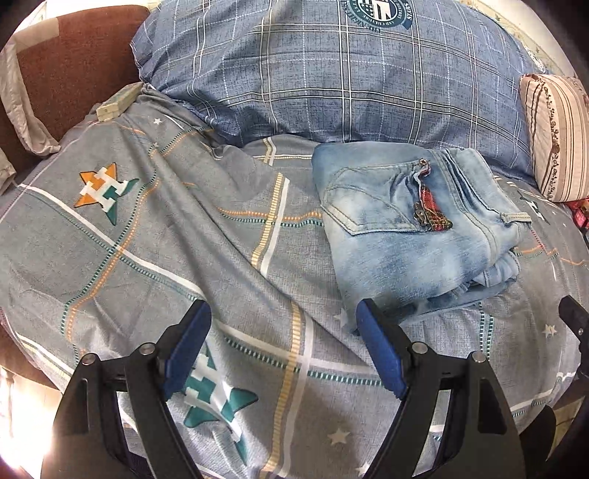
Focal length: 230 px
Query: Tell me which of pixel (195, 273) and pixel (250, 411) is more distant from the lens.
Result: Pixel (195, 273)
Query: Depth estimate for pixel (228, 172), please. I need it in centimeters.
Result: Roughly 32.1 cm
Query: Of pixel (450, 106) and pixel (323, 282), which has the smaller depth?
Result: Pixel (323, 282)
